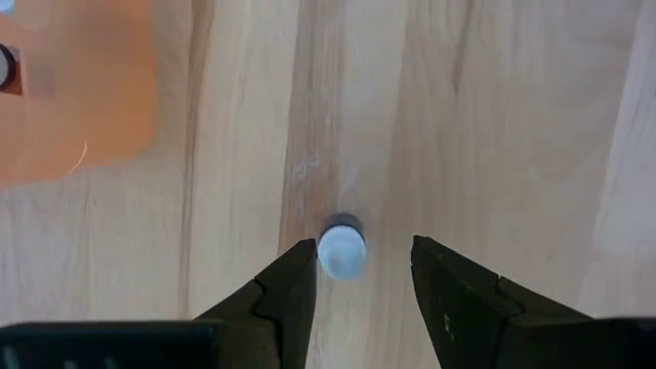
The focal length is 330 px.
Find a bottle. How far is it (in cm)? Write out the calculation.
Location: (341, 249)
Edge pixels: (341, 213), (341, 280)
Apparent size = 280 - 213 = 67 px
Physical size ≈ 3.0 cm
Distance from the camera = focal length * physical size / apparent size = 330 * 3.0 / 67 = 14.8 cm
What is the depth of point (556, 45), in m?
0.141
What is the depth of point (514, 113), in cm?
14.5
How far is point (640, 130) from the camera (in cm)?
14.3
